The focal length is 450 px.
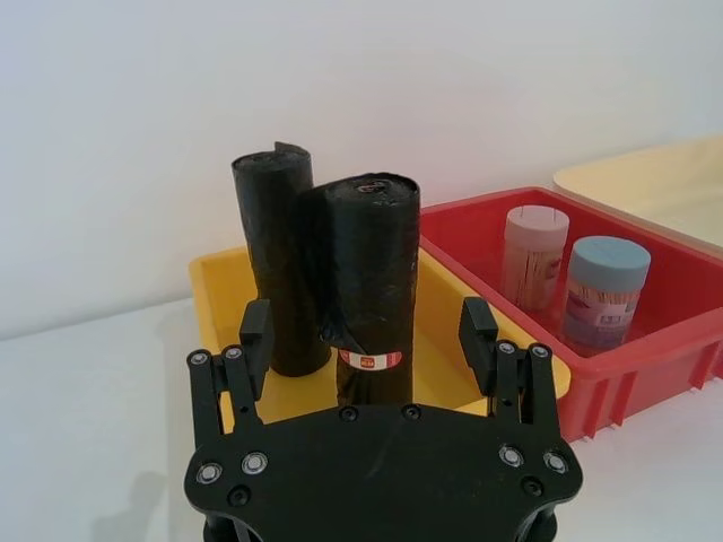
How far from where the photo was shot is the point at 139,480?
10.68 inches

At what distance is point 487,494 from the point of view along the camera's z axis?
0.330 feet

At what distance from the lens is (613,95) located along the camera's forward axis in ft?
1.942

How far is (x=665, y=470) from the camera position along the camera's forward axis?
11.02 inches

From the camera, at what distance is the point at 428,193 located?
1.664ft

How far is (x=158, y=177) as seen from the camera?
1.285ft

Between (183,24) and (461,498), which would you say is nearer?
(461,498)

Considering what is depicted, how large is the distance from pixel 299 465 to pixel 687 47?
77.2cm

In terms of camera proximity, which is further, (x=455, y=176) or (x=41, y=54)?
(x=455, y=176)

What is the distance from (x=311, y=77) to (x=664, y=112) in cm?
55.0

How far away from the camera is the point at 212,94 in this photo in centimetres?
37.0

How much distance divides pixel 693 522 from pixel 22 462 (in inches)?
16.02

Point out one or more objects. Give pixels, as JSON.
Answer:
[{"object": "yellow bin", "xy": [216, 288]}, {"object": "garbage bag", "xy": [373, 272]}]

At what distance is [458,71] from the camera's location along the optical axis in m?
0.469

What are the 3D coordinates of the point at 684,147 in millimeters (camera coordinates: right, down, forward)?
(459, -178, 624)

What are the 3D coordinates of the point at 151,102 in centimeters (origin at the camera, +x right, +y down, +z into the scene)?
(-16.9, -13.8, 35.8)

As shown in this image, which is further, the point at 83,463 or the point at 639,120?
the point at 639,120

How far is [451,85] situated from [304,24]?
17.1cm
